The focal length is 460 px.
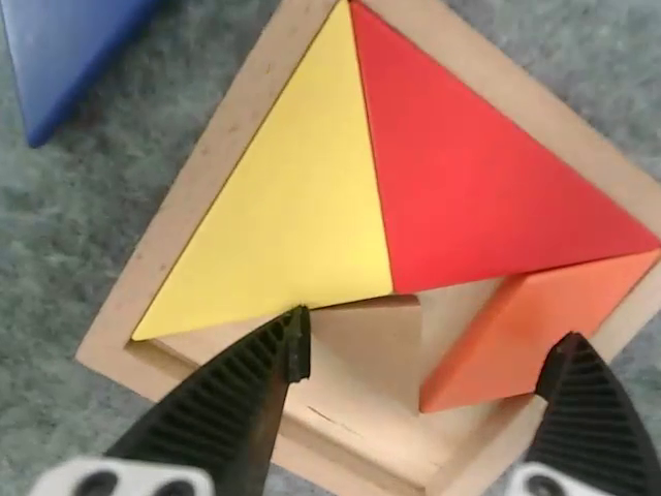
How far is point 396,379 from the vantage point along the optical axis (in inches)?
5.18

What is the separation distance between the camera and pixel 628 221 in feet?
0.375

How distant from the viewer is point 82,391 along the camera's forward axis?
0.438 feet

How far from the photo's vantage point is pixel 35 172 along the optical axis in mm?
113

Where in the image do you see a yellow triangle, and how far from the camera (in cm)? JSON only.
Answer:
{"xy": [301, 228], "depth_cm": 11.2}

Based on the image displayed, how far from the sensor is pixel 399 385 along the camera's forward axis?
0.434ft

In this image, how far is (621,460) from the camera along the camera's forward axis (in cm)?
7.9

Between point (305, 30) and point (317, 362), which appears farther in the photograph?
point (317, 362)

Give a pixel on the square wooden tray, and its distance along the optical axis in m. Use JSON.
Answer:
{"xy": [187, 207], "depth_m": 0.109}

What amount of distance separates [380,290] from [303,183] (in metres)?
0.033

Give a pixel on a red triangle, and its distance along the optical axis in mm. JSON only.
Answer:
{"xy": [475, 176], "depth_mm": 109}

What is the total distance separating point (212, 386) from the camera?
9.2 cm

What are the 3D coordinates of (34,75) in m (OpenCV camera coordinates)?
(-0.065, -0.037, 0.099)

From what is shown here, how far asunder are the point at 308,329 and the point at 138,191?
0.054 meters

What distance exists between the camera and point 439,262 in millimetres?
115

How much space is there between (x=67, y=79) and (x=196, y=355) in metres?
0.075

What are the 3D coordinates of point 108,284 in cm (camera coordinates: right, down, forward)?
(-6.1, 1.0, 12.3)

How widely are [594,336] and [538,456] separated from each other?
0.057 m
